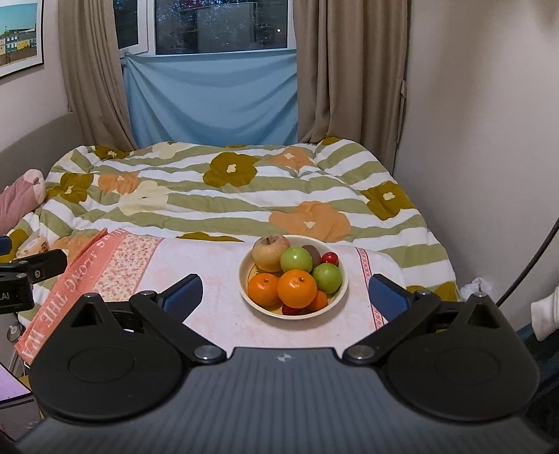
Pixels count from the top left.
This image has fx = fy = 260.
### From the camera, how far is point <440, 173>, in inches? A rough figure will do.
approximately 41 in

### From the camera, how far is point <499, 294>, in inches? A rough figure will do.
approximately 25 in

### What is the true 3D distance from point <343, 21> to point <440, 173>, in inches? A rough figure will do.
approximately 35 in

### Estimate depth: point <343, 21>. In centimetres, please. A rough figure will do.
approximately 103 cm

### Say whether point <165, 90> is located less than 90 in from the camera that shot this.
yes

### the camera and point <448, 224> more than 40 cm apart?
yes

